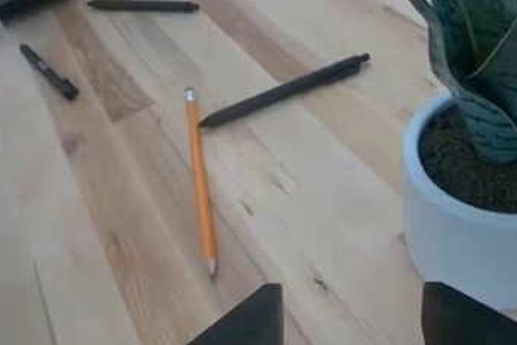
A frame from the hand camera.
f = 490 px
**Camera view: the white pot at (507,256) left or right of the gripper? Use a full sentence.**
To line up with the white pot at (507,256), the gripper must shift right.

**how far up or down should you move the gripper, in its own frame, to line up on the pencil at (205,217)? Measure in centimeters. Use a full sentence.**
In the gripper frame, the vertical correction needed to align with the pencil at (205,217) is 5.9 centimetres down.

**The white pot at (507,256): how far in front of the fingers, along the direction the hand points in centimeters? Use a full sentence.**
Only counting the approach direction, the white pot at (507,256) is forward of the fingertip plane by 9.9 centimetres.

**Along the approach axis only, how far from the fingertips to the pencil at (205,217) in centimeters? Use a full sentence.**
The approach-axis offset between the TCP and the pencil at (205,217) is 20.4 centimetres.

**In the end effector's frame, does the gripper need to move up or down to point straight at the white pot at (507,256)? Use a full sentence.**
In the gripper frame, pointing straight at the white pot at (507,256) requires the gripper to move down.

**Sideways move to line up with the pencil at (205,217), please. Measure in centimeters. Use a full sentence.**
The side offset from the fingertips to the pencil at (205,217) works out to 7.8 centimetres to the left.

